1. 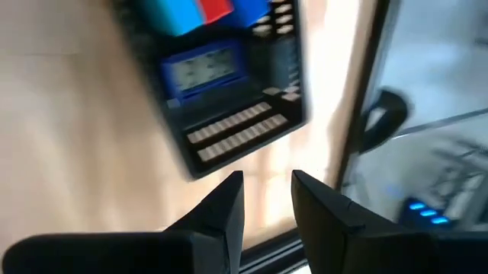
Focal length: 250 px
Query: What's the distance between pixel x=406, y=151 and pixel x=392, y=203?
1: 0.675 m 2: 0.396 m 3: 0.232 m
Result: 1: 0.675 m
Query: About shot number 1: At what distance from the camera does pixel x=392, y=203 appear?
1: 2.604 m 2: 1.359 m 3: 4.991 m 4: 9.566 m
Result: 1: 2.604 m
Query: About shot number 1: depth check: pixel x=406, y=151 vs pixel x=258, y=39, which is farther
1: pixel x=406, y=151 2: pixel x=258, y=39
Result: 1: pixel x=406, y=151
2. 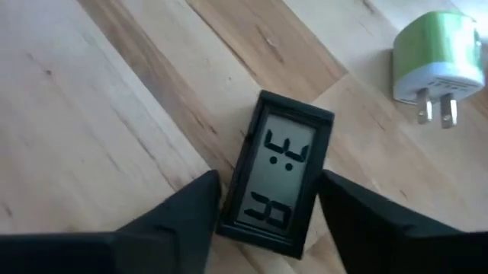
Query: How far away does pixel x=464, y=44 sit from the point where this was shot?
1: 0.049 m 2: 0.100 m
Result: 2: 0.100 m
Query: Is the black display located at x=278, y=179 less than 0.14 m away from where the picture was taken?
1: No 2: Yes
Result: 2: Yes
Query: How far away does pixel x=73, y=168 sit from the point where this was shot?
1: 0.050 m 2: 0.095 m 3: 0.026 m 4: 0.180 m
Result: 2: 0.095 m
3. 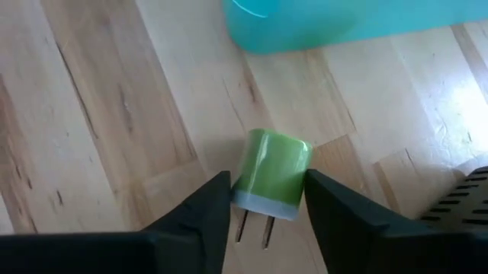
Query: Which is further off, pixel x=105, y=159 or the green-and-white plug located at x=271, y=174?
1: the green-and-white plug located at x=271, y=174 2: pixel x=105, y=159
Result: 2: pixel x=105, y=159
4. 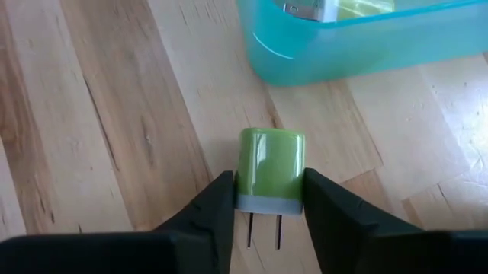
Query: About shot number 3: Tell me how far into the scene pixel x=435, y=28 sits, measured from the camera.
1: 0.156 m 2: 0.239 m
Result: 1: 0.156 m
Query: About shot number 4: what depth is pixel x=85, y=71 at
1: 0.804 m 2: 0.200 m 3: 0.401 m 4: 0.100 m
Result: 4: 0.100 m
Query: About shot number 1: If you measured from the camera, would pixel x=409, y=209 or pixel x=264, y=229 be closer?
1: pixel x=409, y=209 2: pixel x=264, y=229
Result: 2: pixel x=264, y=229
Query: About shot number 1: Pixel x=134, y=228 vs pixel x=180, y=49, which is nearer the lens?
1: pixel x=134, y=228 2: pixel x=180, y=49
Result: 2: pixel x=180, y=49
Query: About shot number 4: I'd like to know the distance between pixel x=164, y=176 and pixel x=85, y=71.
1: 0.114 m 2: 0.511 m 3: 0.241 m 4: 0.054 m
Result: 4: 0.054 m
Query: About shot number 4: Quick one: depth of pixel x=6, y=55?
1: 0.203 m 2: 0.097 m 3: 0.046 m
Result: 2: 0.097 m
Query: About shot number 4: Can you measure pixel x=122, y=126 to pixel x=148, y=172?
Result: 0.021 m.
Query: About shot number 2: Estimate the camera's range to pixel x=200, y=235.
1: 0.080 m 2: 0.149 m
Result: 1: 0.080 m
